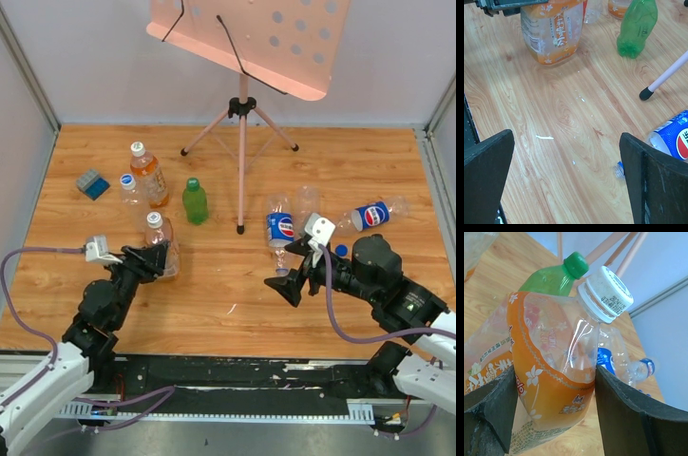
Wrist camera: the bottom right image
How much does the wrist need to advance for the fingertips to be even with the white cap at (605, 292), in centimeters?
0.8 cm

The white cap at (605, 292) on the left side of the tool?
nope

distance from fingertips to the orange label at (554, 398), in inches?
1.3 in

